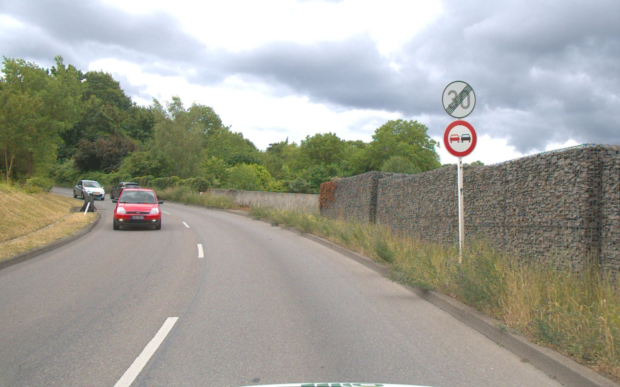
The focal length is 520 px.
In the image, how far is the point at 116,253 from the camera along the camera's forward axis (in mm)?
12822

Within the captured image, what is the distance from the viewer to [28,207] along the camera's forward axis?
19.8 m

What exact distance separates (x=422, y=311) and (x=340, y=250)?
673cm

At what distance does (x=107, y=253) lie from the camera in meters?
12.7

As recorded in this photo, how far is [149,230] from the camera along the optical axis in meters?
19.5

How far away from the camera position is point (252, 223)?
23759 millimetres

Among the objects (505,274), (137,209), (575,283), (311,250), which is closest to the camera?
(575,283)

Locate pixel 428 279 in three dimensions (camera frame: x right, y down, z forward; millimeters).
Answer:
(1700, 1276, 7826)

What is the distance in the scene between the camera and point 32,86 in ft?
103

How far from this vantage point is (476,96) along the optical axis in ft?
28.1

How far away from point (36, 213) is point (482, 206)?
16.7 metres

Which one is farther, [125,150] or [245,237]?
[125,150]

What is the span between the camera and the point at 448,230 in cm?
1094

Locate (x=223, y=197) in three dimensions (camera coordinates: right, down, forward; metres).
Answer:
(-6.10, 0.46, 34.76)

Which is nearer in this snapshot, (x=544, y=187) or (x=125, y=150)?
(x=544, y=187)

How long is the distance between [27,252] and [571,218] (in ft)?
36.2

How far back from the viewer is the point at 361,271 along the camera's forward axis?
10.2 metres

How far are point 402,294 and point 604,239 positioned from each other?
2.85m

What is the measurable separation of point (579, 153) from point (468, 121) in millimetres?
2022

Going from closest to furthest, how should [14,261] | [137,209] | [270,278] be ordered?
[270,278] < [14,261] < [137,209]

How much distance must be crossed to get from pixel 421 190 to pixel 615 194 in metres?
6.24

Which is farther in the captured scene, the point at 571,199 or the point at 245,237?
the point at 245,237

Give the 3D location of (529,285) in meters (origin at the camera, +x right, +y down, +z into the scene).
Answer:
(2.38, 1.01, 5.79)
